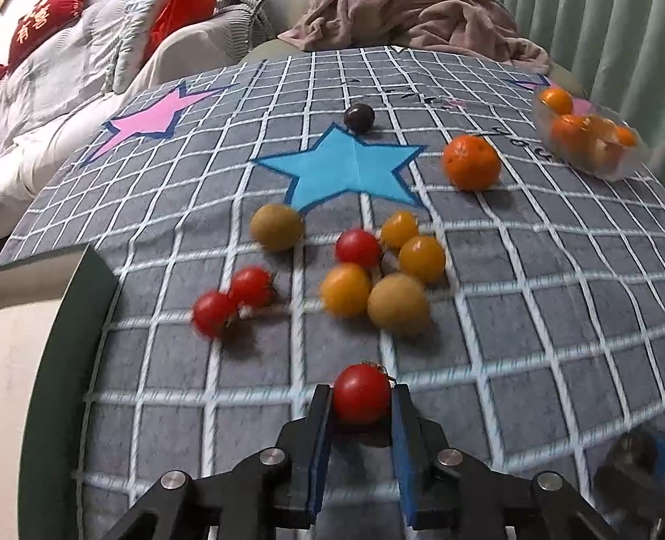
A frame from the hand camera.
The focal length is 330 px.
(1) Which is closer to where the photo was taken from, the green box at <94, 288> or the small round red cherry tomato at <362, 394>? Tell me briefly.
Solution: It's the small round red cherry tomato.
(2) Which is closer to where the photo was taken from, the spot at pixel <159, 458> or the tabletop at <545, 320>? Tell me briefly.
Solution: It's the spot at pixel <159, 458>.
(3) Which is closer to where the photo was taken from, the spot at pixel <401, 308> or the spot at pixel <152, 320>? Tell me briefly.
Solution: It's the spot at pixel <401, 308>.
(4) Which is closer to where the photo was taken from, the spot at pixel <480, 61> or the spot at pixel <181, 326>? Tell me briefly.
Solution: It's the spot at pixel <181, 326>.
